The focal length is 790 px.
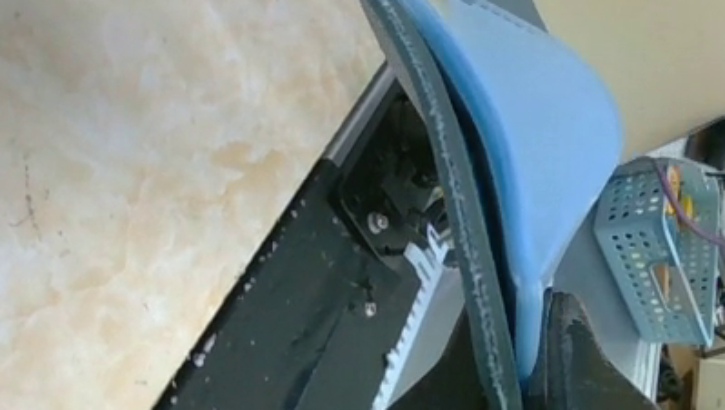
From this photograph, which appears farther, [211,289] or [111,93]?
[211,289]

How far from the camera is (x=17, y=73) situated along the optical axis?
1.088 ft

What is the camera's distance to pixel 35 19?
341 mm

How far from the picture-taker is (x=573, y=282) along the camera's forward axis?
761mm

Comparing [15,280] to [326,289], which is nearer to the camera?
[15,280]

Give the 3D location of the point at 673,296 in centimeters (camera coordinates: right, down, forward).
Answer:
(34.9, 10.4, 83.8)

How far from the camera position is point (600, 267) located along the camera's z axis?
2.745ft

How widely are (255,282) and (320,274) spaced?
0.166ft

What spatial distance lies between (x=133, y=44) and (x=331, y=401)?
0.21 meters

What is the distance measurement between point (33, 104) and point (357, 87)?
0.22 meters

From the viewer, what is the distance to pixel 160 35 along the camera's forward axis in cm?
39.1

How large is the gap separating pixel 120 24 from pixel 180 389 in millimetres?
163

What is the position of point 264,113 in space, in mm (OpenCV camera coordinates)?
(-50, -49, 442)

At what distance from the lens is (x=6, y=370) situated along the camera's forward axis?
30.9 cm

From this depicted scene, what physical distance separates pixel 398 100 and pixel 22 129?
255 mm

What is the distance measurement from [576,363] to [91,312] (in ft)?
0.89

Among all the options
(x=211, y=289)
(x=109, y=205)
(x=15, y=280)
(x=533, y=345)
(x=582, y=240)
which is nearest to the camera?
(x=533, y=345)

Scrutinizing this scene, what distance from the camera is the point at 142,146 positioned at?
0.37 meters

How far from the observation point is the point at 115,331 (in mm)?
347

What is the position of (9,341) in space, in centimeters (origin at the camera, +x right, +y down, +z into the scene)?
(-12.3, 4.9, 31.2)

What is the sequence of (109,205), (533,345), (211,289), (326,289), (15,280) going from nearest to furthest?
(533,345)
(15,280)
(109,205)
(211,289)
(326,289)

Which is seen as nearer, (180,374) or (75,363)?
(75,363)

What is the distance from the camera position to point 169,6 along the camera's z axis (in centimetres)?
40.0
